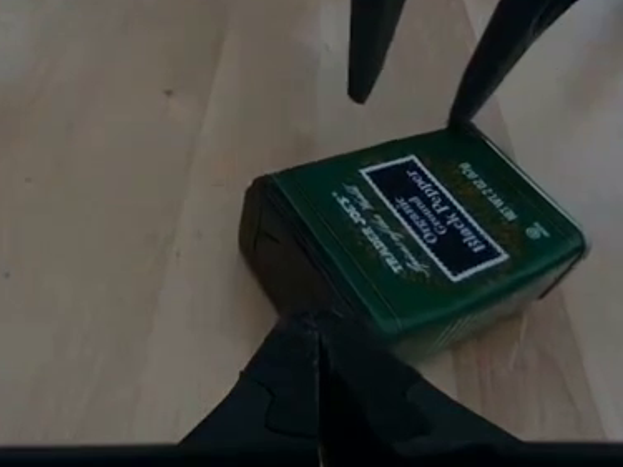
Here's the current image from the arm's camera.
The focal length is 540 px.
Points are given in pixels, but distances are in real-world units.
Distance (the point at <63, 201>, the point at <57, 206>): 3 mm
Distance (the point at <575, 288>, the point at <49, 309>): 172 mm
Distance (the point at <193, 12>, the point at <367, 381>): 231 mm
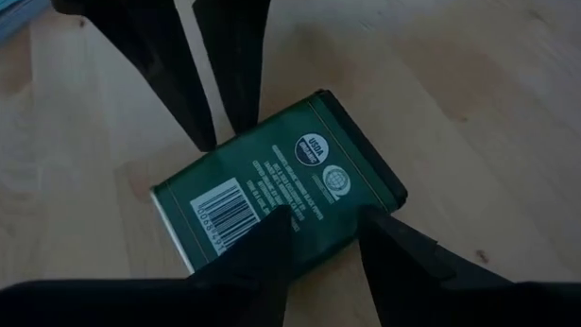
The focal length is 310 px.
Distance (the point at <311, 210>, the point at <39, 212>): 150 mm
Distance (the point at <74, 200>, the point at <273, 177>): 118 mm
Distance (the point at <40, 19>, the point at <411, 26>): 269 mm
